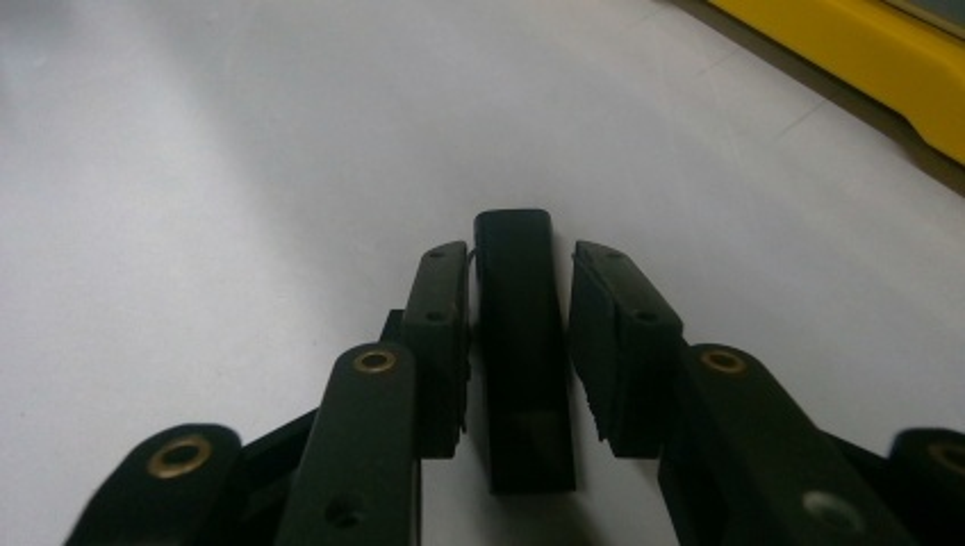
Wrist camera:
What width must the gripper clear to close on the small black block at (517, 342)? around 15 mm
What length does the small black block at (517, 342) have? around 56 mm
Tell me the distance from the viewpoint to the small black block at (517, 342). around 92 mm
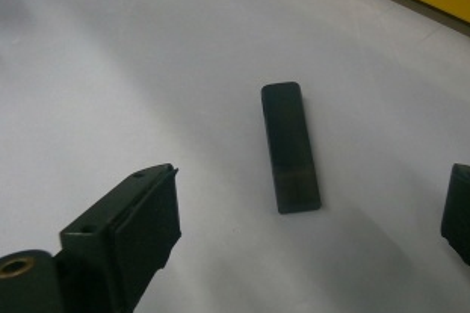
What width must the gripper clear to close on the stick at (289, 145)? around 17 mm
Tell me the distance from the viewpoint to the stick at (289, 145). around 128 mm
